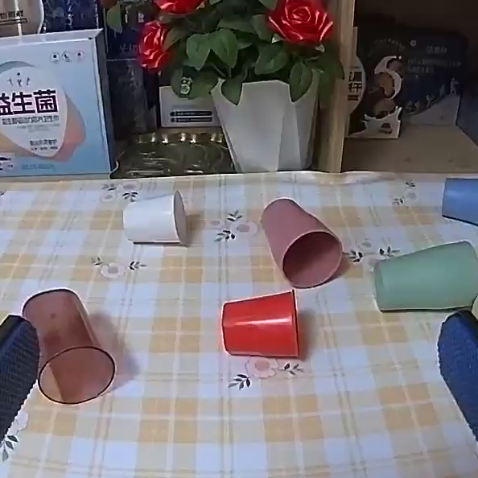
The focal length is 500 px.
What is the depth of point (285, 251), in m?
0.512
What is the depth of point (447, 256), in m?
0.479
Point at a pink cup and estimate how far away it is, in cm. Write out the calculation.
Position in the image: (317, 251)
Edges: (272, 201), (328, 280)
Span in pixels = sqrt((328 - 272)^2 + (280 - 201)^2) = 97 px
Actual span: about 11.5 cm
Depth = focal length * actual span / span in pixels = 500 * 11.5 / 97 = 59.3 cm
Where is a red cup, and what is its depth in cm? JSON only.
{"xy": [76, 371], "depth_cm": 37.8}
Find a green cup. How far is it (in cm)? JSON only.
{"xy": [442, 277], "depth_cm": 46.9}
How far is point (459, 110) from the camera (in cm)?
99.9
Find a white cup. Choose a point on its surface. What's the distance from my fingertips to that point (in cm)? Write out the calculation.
Where the fingertips would meet: pixel (234, 303), depth: about 13.1 cm
White cup: pixel (156, 218), depth: about 57.8 cm
Forward = object depth - fingertip depth = 57.8 - 13.1 = 44.7 cm
Right of the fingertips: about -9.2 cm
Down from the fingertips: about 1.7 cm
Distance = sqrt(forward^2 + right^2 + down^2) = sqrt(44.7^2 + (-9.2)^2 + 1.7^2) = 45.7 cm
